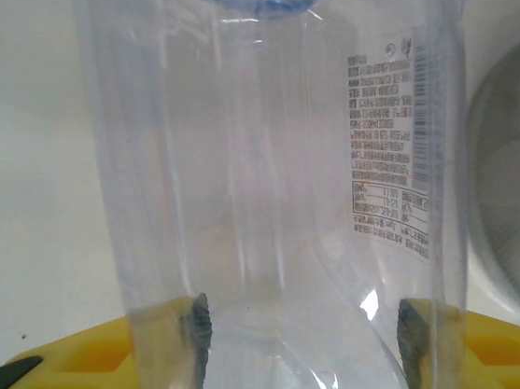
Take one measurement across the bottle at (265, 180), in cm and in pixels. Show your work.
True size ≈ 20.5 cm
Endpoints: (101, 180), (464, 180)
Apparent size = 464 - 101 = 363 px
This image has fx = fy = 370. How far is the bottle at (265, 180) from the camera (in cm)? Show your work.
Depth = focal length * true size / apparent size = 370 * 20.5 / 363 = 20.9 cm
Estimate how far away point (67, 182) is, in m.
0.191
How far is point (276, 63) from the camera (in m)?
0.202
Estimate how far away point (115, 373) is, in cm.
5.9
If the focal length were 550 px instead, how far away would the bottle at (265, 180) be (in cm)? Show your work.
Depth = focal length * true size / apparent size = 550 * 20.5 / 363 = 31.1 cm
